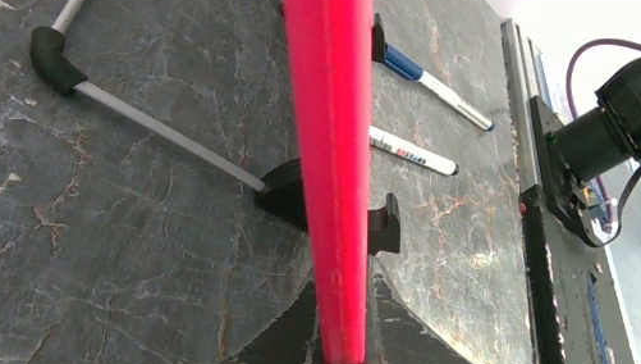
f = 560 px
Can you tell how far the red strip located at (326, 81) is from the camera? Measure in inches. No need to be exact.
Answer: 2 in
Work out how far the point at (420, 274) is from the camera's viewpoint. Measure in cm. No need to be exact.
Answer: 30 cm
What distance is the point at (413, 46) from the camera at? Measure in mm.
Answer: 469 mm
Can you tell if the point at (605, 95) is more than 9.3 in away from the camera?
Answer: yes
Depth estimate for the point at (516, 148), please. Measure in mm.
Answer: 521 mm
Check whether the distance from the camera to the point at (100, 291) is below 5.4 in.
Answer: no
